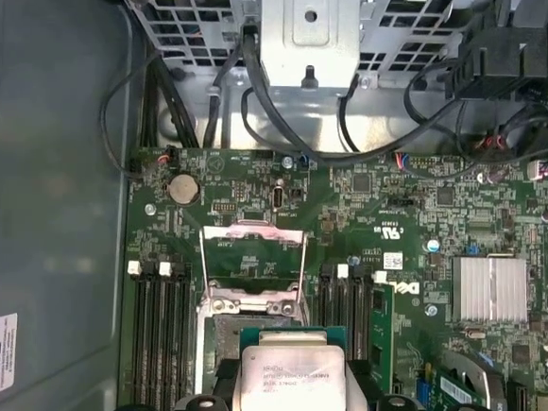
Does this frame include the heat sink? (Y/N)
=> Y
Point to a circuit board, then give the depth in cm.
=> 350,214, 25.9 cm
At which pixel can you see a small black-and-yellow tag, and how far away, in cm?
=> small black-and-yellow tag not found
